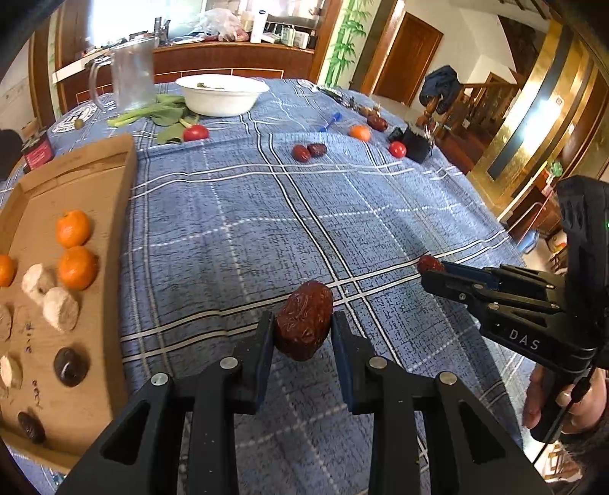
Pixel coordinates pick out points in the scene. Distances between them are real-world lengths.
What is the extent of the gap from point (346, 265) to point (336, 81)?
110.8 centimetres

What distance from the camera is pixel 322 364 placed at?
143mm

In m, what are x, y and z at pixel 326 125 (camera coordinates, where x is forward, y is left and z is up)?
(0.341, -0.038, 0.217)

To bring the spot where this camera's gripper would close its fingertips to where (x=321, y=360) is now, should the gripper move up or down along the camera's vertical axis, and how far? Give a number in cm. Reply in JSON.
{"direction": "down", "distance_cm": 3.5}

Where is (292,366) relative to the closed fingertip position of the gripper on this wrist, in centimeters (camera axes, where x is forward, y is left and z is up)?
(0.8, 0.7, -3.6)

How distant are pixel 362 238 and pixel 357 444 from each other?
176mm

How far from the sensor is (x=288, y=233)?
199mm

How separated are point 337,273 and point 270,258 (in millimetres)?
55

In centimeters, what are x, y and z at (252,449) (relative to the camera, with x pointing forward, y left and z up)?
(10.1, 3.0, -11.3)

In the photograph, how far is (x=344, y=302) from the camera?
17.4 centimetres

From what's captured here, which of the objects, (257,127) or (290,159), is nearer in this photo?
(290,159)

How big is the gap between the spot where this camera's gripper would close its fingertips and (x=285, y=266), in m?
0.058

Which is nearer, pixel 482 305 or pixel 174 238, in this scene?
pixel 482 305

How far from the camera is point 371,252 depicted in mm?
210

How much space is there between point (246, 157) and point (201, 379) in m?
0.244

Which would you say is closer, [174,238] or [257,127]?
[174,238]

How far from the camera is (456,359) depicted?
0.161 metres

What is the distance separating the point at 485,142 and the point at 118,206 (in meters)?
3.400

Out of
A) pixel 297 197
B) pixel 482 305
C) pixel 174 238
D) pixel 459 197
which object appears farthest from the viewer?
pixel 459 197

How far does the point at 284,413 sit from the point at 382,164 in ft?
1.068

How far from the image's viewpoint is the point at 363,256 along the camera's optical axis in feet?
0.672

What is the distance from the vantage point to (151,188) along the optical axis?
191 millimetres

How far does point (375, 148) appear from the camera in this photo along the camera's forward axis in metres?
0.312

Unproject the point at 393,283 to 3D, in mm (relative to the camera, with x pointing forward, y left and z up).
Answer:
(195, -80, -23)

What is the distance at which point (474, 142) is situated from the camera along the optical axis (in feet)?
6.934

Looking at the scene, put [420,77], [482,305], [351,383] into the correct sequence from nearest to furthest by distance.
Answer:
[351,383] → [482,305] → [420,77]

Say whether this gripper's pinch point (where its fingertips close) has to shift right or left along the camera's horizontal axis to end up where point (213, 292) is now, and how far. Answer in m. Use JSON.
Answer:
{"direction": "left", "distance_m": 0.062}
